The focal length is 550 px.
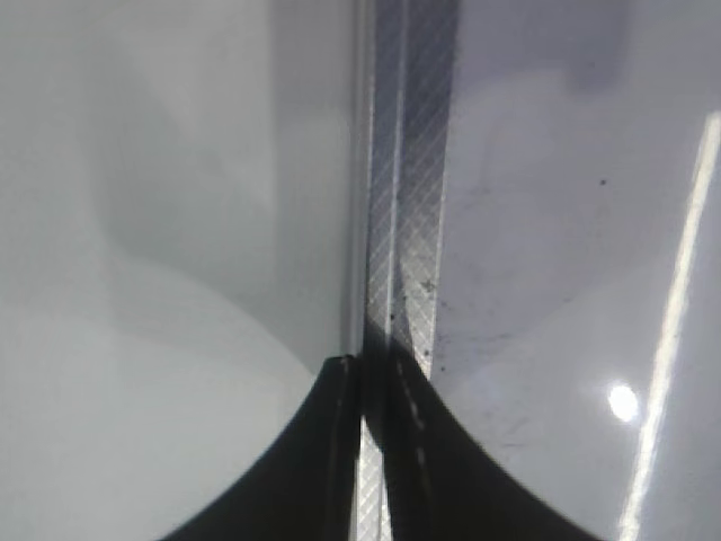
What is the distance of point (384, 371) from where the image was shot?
11.4 centimetres

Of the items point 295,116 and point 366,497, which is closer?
point 295,116

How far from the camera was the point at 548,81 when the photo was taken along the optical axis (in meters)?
0.113

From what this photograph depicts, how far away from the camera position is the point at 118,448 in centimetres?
13.2

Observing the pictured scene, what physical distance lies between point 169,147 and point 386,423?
0.068 metres

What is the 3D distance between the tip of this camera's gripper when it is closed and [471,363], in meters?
0.028

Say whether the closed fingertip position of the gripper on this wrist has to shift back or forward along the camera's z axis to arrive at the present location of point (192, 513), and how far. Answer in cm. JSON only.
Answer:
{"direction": "forward", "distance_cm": 2.2}

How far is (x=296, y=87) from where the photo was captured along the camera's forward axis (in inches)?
4.36

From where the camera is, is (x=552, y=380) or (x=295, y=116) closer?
(x=295, y=116)

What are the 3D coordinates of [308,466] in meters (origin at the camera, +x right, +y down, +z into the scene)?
(-0.007, 0.029, 0.077)

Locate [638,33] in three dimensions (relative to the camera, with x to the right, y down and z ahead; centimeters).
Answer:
(5.6, -4.4, 11.2)

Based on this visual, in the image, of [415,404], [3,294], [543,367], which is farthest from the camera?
[543,367]

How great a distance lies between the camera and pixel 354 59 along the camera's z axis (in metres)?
0.108

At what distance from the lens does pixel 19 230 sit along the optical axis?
111 millimetres

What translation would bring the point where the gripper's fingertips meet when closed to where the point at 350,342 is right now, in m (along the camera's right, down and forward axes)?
(-0.005, -0.014, 0.011)

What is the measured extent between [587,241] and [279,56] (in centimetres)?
7.8

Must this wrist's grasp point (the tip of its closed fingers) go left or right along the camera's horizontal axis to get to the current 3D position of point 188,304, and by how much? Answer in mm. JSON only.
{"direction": "left", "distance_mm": 41}

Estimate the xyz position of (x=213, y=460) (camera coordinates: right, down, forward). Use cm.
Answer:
(-3.6, 5.1, 13.8)

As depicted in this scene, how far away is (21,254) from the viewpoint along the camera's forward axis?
113 mm

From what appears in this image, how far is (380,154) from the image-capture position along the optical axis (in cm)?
11.2

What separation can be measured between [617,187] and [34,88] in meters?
0.120

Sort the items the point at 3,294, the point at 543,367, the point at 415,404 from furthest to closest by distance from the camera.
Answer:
the point at 543,367, the point at 3,294, the point at 415,404

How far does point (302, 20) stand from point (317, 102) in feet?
0.050

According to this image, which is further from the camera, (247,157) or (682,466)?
(682,466)

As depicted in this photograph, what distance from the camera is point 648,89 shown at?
0.383 feet

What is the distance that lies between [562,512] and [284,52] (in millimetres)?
138

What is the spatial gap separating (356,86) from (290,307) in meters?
0.051
